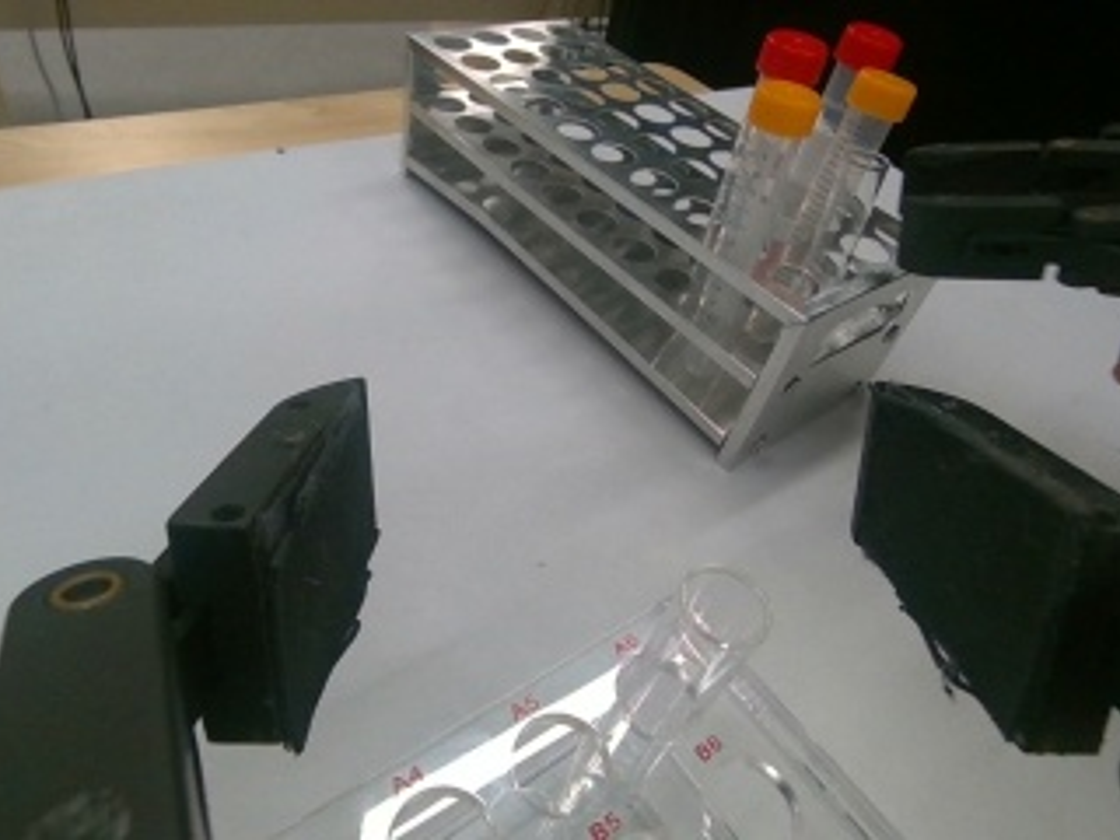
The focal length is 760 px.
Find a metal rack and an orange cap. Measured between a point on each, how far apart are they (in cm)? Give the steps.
Metal rack: at (561, 141), depth ~ 30.6 cm
Orange cap: at (880, 96), depth ~ 25.8 cm
Difference in the image plane ~ 10.7 cm
Depth difference = 30.6 - 25.8 = 4.8 cm
Straight-line distance = sqrt(difference in the image plane**2 + depth difference**2) = sqrt(10.7**2 + 4.8**2) = 11.7 cm
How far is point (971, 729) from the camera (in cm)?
22.9
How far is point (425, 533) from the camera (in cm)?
24.8
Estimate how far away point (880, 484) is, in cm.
10.1
